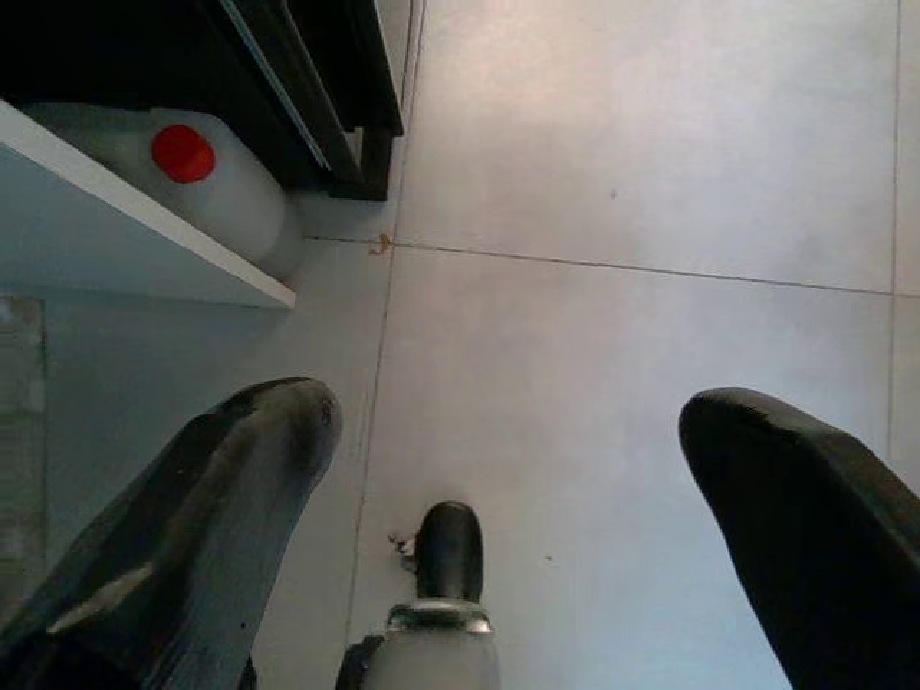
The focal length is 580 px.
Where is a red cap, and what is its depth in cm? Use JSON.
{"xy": [183, 154], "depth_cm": 45.4}
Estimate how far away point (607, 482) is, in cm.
65.8
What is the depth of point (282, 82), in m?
0.451
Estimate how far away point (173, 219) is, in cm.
40.5
